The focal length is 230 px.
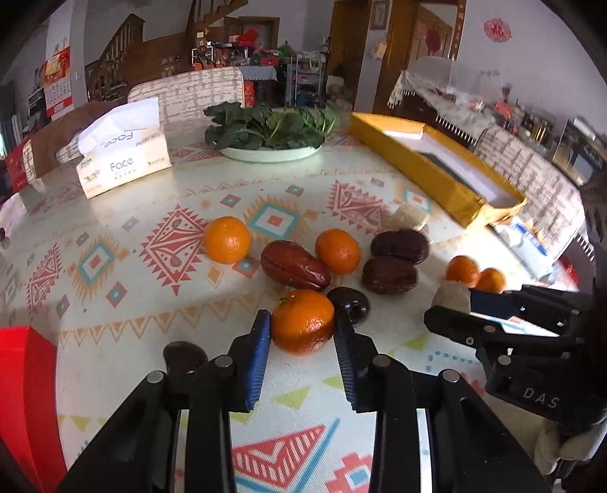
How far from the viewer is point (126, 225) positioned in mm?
193

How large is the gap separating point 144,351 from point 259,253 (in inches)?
4.54

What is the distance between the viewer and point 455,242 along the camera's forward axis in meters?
0.220

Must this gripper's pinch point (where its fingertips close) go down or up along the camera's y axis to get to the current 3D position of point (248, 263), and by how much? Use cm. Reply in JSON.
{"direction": "up", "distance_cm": 2.9}

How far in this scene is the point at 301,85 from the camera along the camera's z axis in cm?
302.5

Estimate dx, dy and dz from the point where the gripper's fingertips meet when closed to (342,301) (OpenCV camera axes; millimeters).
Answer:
(24, -7, 6)

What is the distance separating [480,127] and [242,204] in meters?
1.411

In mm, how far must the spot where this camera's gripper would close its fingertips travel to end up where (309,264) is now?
34

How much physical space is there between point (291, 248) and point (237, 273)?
0.048 m

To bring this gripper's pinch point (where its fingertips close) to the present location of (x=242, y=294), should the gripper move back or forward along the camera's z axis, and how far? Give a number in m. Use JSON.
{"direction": "forward", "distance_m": 0.027}

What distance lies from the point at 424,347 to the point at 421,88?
1721mm

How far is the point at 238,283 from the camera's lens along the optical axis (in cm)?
16.3

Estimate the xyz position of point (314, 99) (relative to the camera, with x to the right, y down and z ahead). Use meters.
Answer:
(0.183, -2.452, 3.074)

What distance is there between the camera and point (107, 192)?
0.232 metres

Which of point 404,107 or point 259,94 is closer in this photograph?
point 404,107

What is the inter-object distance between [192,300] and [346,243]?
11.5 cm

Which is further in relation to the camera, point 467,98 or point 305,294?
point 467,98

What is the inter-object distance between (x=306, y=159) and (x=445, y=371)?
0.306m

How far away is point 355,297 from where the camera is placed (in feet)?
0.448

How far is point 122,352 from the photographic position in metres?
0.113

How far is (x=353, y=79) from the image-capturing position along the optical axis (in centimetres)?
254.3

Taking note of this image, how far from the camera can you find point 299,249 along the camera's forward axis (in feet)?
0.499

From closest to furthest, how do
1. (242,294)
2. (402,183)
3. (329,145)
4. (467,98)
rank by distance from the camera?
(242,294), (402,183), (329,145), (467,98)

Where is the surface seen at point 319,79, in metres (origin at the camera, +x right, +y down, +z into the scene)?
(0.268, -2.856, 2.980)

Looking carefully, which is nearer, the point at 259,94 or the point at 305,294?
the point at 305,294

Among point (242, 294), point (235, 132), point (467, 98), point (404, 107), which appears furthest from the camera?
point (404, 107)

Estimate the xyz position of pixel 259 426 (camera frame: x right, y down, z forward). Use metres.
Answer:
(-0.024, 0.093, 0.100)
